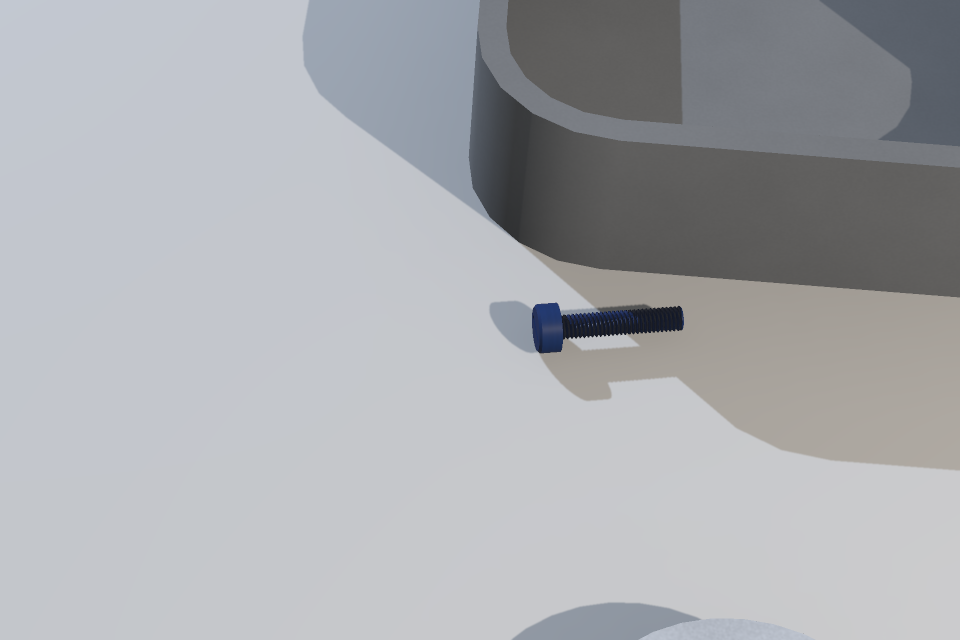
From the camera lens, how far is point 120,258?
0.416 m

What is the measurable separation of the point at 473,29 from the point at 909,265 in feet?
0.447

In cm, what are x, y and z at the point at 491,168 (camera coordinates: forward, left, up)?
(41.8, -0.3, 3.6)

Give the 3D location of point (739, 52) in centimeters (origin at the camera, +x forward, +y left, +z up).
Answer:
(46.8, -7.0, 7.2)

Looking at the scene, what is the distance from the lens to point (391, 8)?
18.77 inches

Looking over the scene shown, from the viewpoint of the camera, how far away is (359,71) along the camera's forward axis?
460mm

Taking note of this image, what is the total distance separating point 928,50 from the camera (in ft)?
1.552

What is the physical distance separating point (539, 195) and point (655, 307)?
0.126 ft

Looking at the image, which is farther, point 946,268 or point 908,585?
point 946,268

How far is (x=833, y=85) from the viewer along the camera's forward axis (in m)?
0.462

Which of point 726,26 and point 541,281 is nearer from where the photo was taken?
point 541,281

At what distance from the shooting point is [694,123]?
450mm

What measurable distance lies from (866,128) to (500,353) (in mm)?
122

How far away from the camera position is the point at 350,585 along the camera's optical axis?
1.191 ft

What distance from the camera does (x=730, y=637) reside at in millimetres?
338

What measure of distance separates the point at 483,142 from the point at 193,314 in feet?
0.262

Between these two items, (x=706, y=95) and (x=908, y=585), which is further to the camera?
(x=706, y=95)

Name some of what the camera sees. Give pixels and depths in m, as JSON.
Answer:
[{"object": "bolt", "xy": [598, 324], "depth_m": 0.401}]
